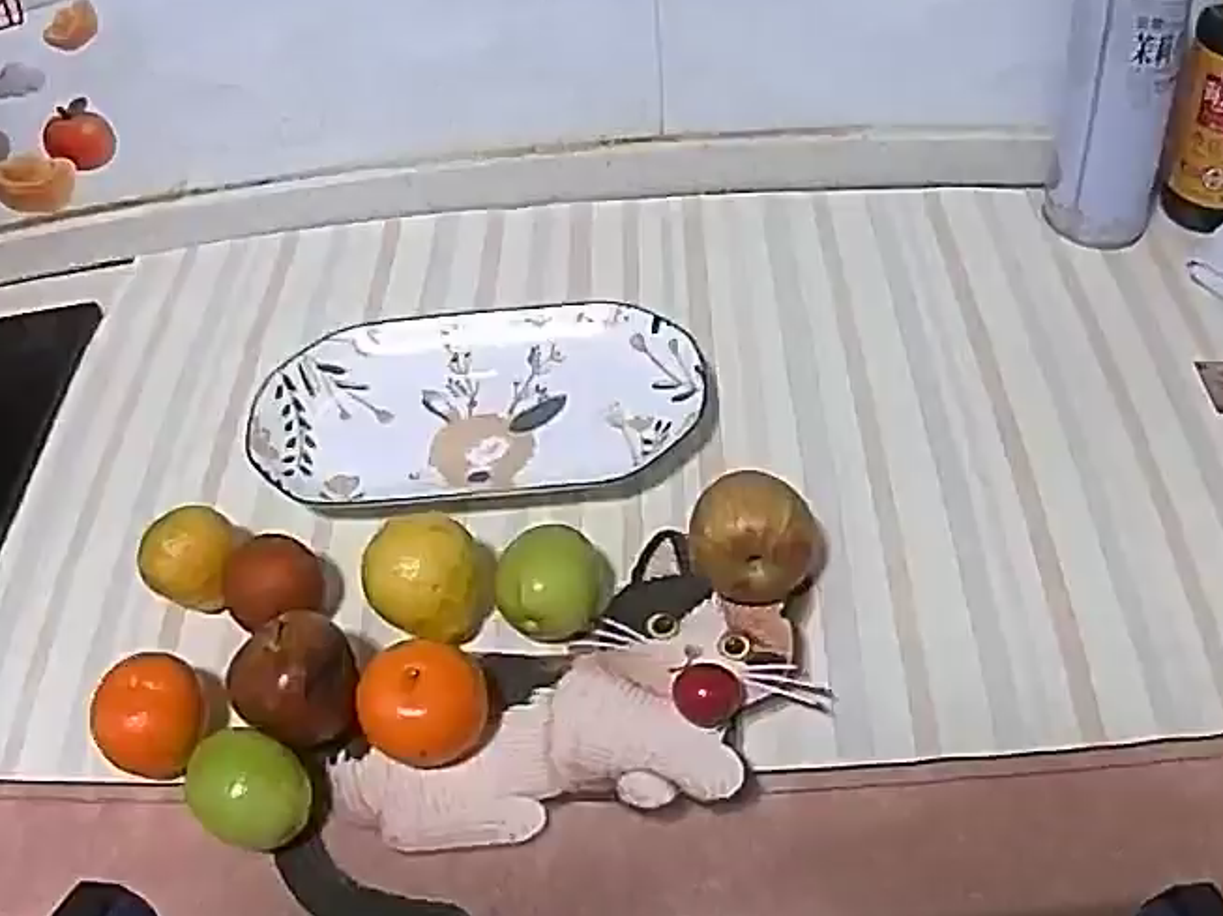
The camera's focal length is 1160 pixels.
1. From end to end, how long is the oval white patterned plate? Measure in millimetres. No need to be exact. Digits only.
285
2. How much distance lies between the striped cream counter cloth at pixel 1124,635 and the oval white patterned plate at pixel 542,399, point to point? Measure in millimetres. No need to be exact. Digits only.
371
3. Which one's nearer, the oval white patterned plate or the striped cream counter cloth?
striped cream counter cloth
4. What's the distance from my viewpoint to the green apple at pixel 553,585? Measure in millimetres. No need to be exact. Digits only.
580
